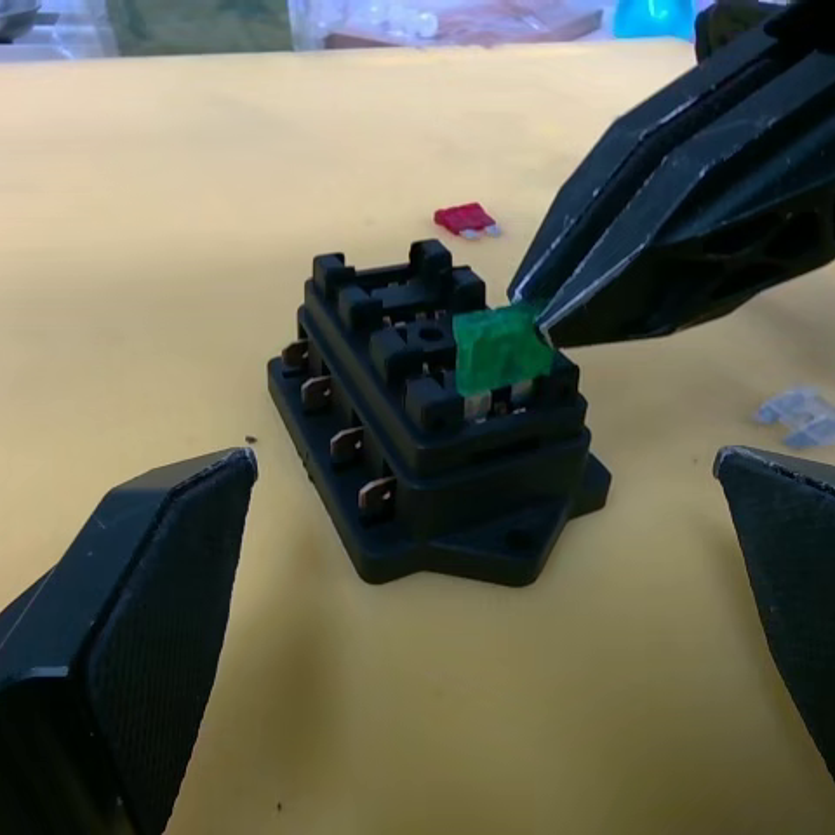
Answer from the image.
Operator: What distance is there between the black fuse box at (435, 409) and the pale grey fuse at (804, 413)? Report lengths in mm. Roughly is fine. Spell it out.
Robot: one hundred nine millimetres
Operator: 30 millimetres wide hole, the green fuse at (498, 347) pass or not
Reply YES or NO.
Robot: YES
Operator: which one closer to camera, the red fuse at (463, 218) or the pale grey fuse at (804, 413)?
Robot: the pale grey fuse
